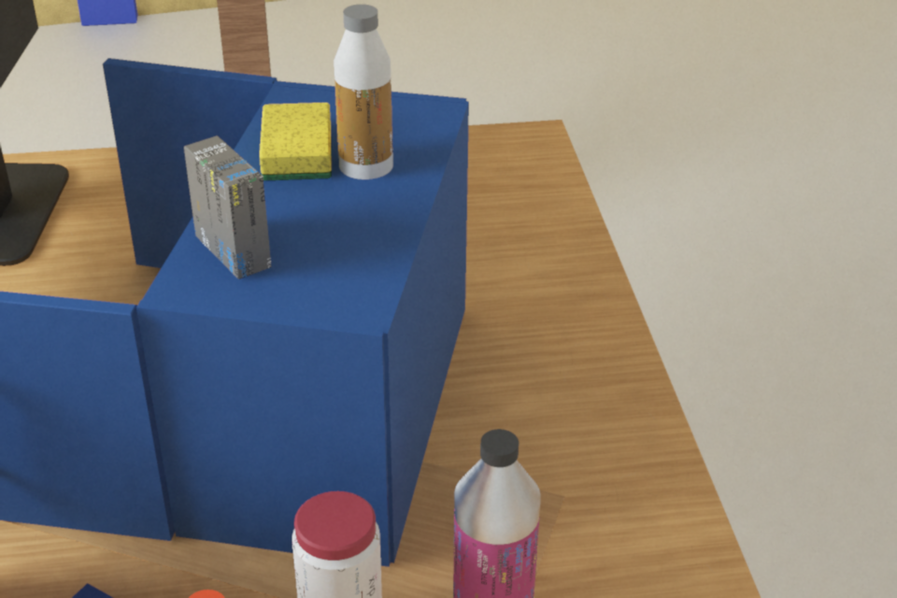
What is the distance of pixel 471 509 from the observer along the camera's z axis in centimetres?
103.3

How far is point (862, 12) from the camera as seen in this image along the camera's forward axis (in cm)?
399.5

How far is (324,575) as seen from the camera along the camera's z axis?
1009mm

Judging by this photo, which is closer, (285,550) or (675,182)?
(285,550)

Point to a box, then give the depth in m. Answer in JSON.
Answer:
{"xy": [228, 206], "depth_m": 1.031}

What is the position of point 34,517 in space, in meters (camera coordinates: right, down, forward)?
(-0.380, 0.200, 1.198)

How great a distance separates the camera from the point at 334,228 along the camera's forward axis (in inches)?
44.54

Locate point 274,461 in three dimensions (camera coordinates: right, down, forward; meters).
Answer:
(-0.149, 0.138, 1.115)

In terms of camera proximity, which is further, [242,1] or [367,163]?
[242,1]

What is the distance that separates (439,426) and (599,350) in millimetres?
211

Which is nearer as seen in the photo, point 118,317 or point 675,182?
point 118,317

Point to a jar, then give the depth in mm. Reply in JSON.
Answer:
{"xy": [336, 548], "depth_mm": 996}

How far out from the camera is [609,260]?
5.098ft

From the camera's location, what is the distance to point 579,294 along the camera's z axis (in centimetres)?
149.9

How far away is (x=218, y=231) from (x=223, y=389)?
0.130m

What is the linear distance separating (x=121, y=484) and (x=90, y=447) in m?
0.047

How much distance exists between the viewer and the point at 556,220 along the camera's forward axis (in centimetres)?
162.2

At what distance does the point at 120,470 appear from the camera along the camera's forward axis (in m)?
1.143

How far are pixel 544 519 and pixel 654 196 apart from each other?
2.029 meters
